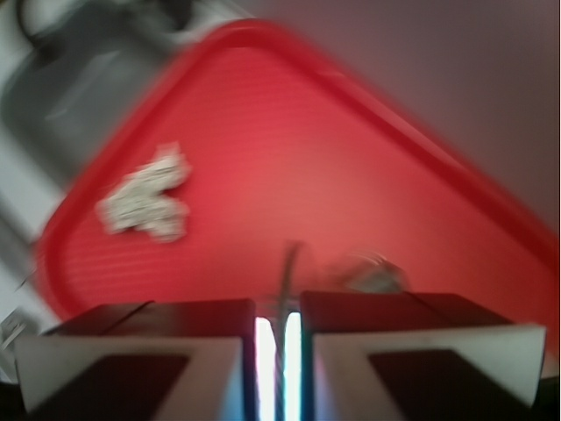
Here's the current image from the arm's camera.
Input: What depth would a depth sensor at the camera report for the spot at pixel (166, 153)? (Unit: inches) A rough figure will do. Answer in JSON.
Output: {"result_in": 10}
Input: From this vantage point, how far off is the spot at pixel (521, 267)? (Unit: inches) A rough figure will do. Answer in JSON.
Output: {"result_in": 9}
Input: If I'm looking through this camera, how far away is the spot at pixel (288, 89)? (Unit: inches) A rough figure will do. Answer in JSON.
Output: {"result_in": 10}
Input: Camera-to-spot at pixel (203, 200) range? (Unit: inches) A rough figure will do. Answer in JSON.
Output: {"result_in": 10}
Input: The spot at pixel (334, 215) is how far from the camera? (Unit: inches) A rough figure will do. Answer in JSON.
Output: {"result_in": 10}
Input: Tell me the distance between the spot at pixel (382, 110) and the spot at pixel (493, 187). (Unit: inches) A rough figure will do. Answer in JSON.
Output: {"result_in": 5}
